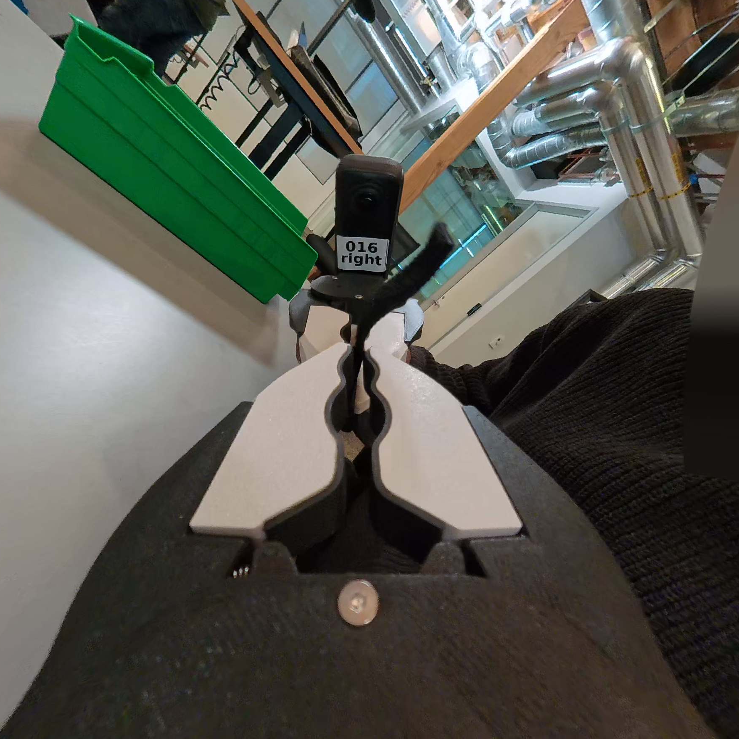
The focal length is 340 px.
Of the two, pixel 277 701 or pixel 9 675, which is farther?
pixel 9 675

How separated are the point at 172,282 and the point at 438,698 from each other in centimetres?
36.6

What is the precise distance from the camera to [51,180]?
0.283 m

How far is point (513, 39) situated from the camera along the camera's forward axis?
3.354 m

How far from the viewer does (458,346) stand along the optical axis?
10.586ft

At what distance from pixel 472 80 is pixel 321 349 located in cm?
478.4

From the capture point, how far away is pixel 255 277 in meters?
0.433

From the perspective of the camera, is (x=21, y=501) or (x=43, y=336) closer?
(x=21, y=501)

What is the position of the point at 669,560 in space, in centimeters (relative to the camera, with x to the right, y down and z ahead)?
(13.7, 8.7, 15.6)

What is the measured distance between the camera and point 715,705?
0.423ft

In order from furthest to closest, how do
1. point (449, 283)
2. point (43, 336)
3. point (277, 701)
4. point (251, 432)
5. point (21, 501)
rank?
point (449, 283) → point (43, 336) → point (21, 501) → point (251, 432) → point (277, 701)

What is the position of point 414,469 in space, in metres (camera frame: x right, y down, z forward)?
(0.010, 0.022, 0.076)

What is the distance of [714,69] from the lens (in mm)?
2248

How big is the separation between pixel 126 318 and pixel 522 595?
0.286 meters

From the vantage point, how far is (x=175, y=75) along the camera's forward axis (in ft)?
11.919

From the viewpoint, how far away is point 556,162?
377.5 cm

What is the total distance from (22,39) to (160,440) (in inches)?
24.11

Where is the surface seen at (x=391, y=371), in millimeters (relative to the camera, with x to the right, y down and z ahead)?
(7, 1, 110)

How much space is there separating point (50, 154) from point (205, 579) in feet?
1.423

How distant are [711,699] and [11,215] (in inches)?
17.57

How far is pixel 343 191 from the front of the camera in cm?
22.6

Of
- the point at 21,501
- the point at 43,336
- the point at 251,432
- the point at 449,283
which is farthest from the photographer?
the point at 449,283

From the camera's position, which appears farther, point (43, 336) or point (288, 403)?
point (43, 336)
